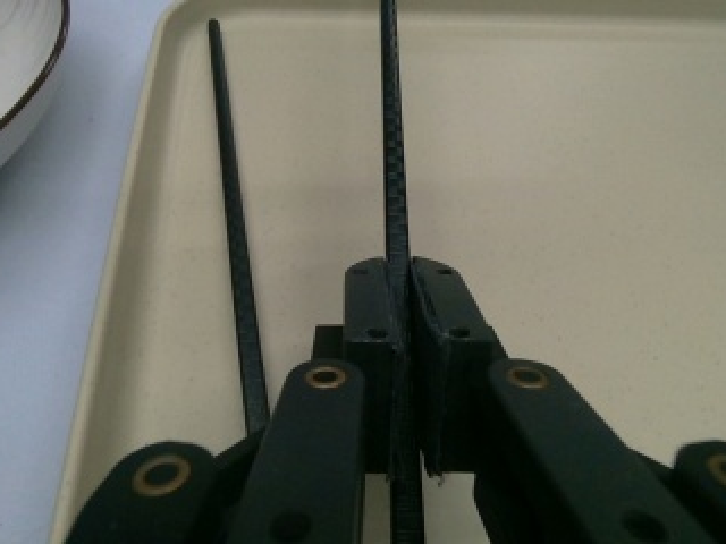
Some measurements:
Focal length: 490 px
**how far is it the point at (153, 313) to the point at (484, 459)
(Unit: centimeters)**
8.3 cm.

**Range to the point at (193, 508)? (Unit: centimeters)**
5.0 cm.

**How far from the camera would you say the point at (153, 313) is? (Unit: centimeters)**
11.7 cm.

**Checking: how far is the point at (556, 202) from my camera right now? (Unit: centimeters)**
15.6 cm.

**Which object, the point at (615, 377) or the point at (484, 459), has more distance to the camera?**
The point at (615, 377).

**Tell me how far into the scene the point at (175, 193) sits, measured from the camera. (Unit: centimeters)**
14.1 cm.

**How far is the point at (423, 513) from where the picture was taken? (Unit: centimeters)**
7.8 cm.

**The point at (193, 508) from the point at (423, 513), distance? (Unit: centimeters)**
4.1 cm.

